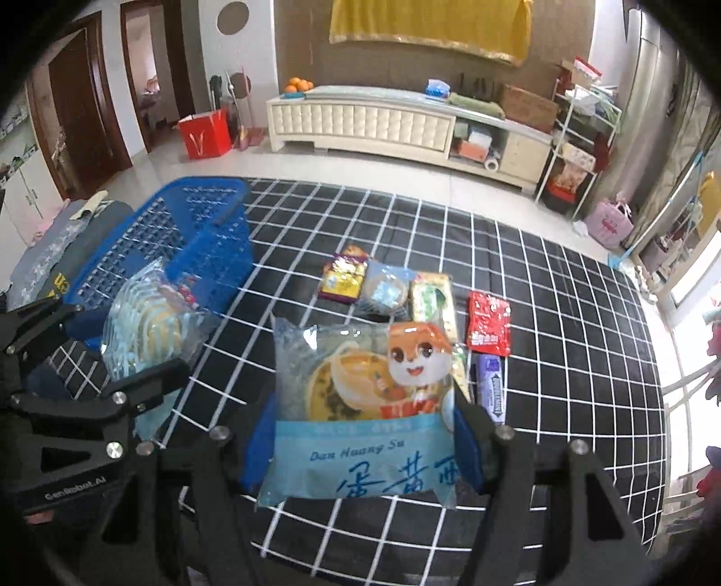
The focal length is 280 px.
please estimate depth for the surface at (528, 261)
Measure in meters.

0.400 meters

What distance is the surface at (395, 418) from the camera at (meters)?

0.093 meters

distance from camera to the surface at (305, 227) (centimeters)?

42.7 centimeters

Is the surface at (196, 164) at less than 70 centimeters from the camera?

No

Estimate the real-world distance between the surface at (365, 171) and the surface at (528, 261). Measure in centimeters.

122.4 centimeters

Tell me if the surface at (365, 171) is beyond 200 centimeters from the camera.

No

